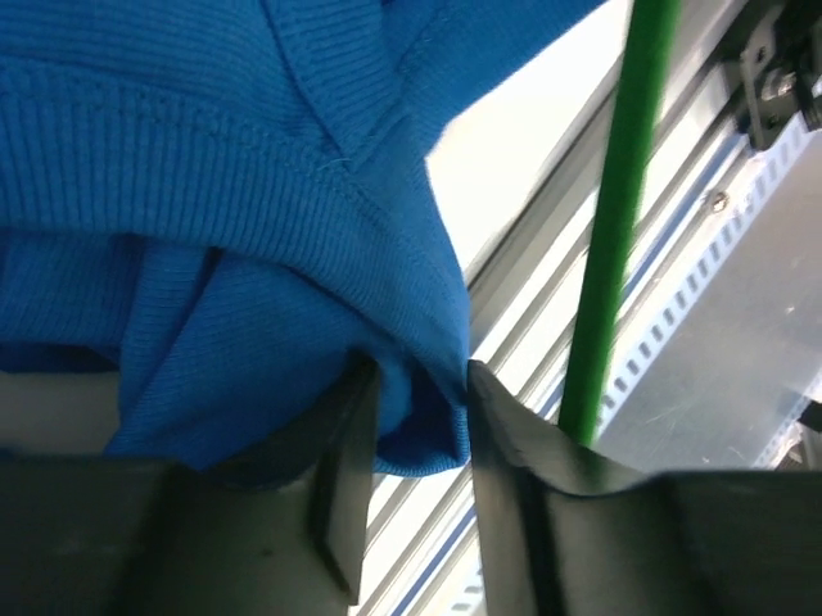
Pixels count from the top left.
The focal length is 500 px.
side-to-side offset of the green bar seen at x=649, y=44 from fingertips
Answer in a sentence.
Answer:
Measured sideways from the fingers, the position of the green bar is 4.1cm to the right.
I need the approach-axis distance from the fingertips to the green bar. Answer in a sentence.
Answer:
Counting only the direction the gripper points, the green bar is ahead of the jaw tips by 1.4cm.
